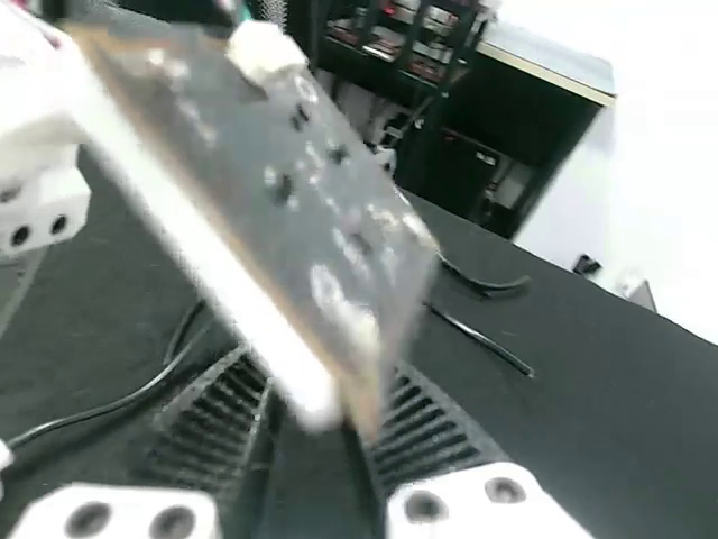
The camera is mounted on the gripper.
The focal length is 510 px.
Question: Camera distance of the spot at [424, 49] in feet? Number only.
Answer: 3.7

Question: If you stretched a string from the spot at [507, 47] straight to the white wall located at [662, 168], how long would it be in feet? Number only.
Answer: 1.7

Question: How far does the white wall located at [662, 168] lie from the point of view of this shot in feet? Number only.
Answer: 4.3

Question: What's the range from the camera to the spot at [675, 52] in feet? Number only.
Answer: 4.0

